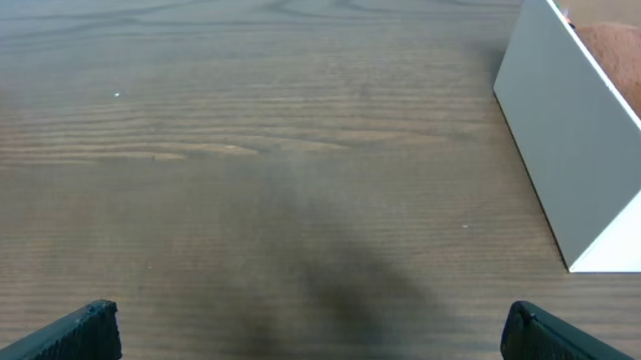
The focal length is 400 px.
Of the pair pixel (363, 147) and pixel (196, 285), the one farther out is pixel (363, 147).
